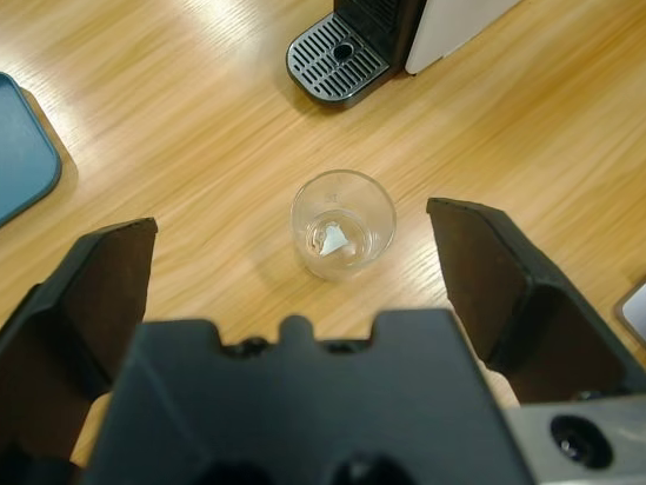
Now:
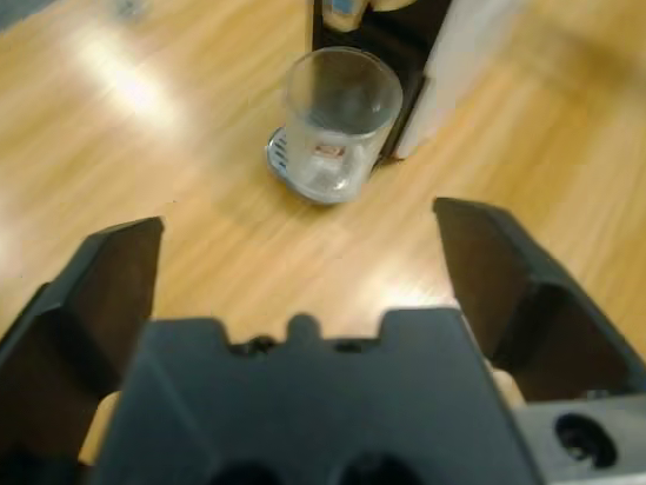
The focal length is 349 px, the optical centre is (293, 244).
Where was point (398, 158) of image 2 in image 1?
[409, 73]
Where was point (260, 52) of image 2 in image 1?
out of view
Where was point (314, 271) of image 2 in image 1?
[311, 165]
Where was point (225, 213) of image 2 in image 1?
[246, 107]
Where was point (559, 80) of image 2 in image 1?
[607, 14]
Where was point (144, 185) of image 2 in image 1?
[185, 76]
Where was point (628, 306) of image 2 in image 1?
[597, 241]
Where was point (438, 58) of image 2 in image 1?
out of view
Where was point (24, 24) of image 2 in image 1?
out of view
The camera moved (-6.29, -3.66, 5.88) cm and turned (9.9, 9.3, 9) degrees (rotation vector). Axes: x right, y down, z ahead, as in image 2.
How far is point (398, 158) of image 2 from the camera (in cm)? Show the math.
Match in image 1: (409, 73)
Lens distortion: small
Without the rotation = (409, 73) rotated by (-9.9, -9.3, -9) degrees = (323, 137)
Parallax in x = 323 - 398 = -75 px
Pixels from centre = 323 - 293 = 30 px
Depth = (focal length * move right - pixels from centre * move ahead) / parallax = (349 * (-6.29) - 30 * 5.88) / (-75) = (-2195.21 - 176.4) / (-75) = -2371.61 / (-75) = 31.6 cm
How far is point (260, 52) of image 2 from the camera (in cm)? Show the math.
Match in image 1: out of view, so can't triangulate
Estimated depth ~ 37.1 cm
